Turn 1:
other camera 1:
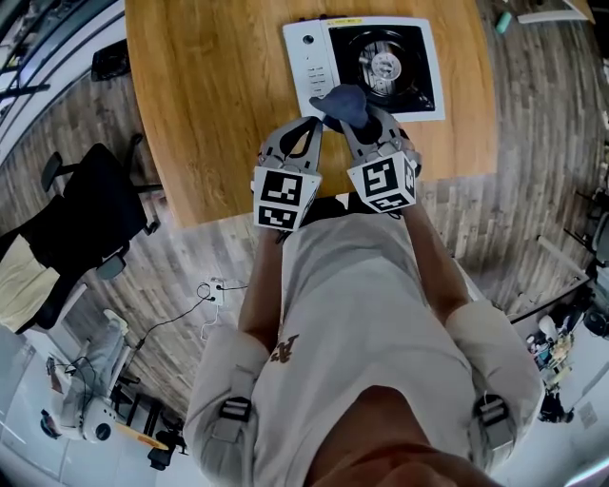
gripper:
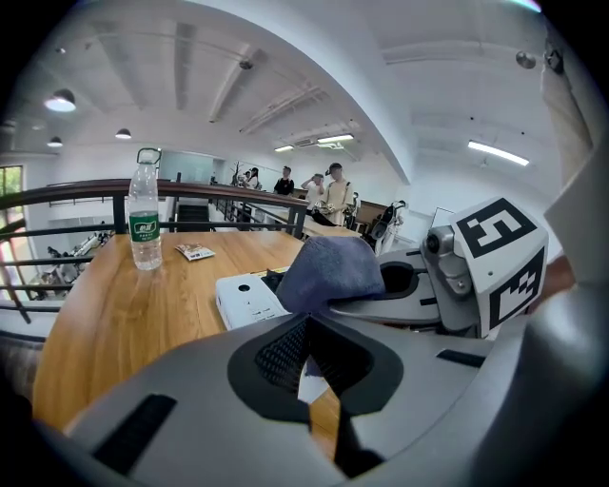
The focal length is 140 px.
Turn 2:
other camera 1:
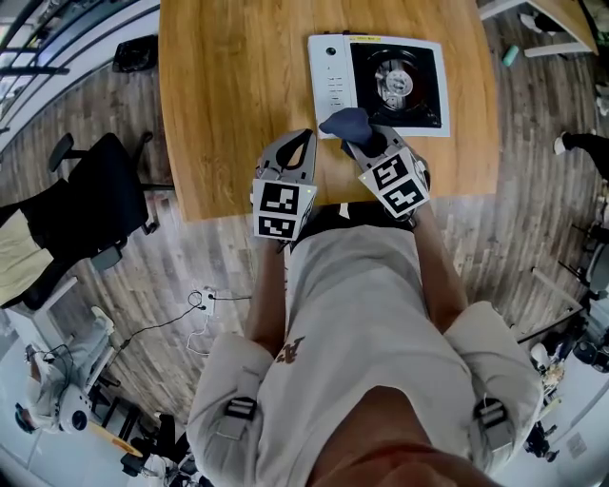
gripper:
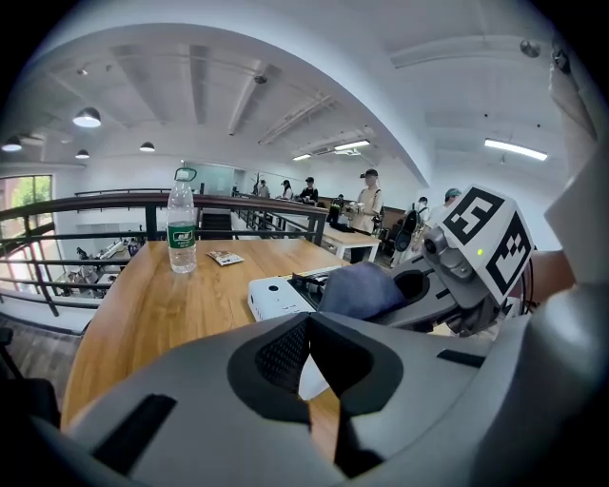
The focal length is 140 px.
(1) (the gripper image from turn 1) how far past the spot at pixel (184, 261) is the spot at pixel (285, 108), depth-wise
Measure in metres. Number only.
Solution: 2.49
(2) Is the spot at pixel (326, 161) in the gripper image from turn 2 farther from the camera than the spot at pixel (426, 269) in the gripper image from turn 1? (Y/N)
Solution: Y
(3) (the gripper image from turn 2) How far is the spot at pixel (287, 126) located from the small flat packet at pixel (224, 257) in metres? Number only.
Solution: 4.63
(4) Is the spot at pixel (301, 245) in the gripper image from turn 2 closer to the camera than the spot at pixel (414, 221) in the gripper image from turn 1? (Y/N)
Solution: Y
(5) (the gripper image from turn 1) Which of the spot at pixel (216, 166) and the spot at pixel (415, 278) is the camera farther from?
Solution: spot at pixel (216, 166)
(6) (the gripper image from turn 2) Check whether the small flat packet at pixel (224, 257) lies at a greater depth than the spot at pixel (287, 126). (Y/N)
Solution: N
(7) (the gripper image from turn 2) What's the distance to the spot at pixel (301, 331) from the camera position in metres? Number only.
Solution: 0.09
